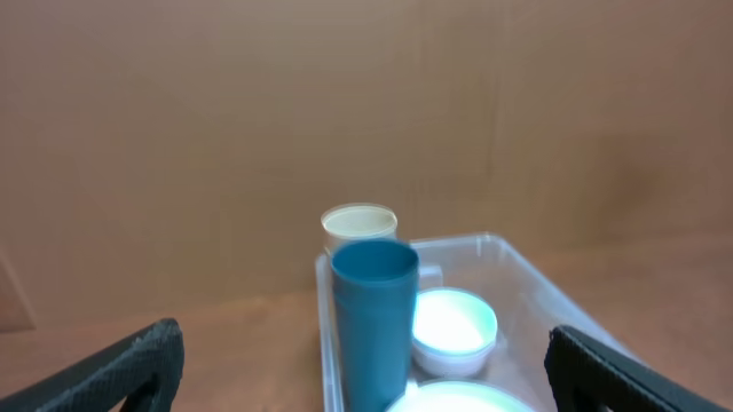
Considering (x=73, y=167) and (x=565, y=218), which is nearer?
(x=73, y=167)

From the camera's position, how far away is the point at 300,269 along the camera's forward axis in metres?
0.681

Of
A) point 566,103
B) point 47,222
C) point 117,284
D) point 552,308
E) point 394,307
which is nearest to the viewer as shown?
point 394,307

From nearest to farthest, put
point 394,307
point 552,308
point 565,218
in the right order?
point 394,307, point 552,308, point 565,218

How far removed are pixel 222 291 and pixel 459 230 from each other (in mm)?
455

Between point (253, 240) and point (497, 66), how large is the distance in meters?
0.510

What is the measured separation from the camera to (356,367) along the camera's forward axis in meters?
0.385

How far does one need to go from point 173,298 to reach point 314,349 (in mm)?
288

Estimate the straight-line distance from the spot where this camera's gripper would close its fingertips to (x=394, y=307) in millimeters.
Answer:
260

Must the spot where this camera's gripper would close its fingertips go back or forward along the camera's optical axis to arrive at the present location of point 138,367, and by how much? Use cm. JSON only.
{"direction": "back", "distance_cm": 1.9}

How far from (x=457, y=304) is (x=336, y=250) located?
0.241 metres

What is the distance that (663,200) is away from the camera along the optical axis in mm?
810

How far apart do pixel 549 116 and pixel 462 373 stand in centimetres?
48.4

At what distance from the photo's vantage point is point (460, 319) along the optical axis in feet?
1.716

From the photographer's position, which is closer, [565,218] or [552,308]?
[552,308]

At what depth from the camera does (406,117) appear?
62.1 cm

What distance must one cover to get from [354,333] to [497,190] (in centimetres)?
46.1

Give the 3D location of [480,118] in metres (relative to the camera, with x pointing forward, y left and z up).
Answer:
(0.649, -0.197, 0.156)

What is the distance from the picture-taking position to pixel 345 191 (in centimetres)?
64.5

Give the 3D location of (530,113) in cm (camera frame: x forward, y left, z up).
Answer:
(66.8, -29.4, 16.9)

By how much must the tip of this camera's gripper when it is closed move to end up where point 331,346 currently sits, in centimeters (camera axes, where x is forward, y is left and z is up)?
(28.6, 3.6, -10.9)

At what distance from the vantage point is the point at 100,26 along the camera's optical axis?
487 mm

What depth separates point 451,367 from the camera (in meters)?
0.451

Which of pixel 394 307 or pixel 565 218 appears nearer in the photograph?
pixel 394 307

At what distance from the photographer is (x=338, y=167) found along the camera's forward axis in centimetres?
62.7

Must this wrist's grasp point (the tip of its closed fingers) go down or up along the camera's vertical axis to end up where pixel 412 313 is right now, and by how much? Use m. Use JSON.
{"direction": "down", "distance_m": 0.072}

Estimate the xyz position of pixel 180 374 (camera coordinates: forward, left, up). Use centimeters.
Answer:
(9.5, 4.8, -4.3)
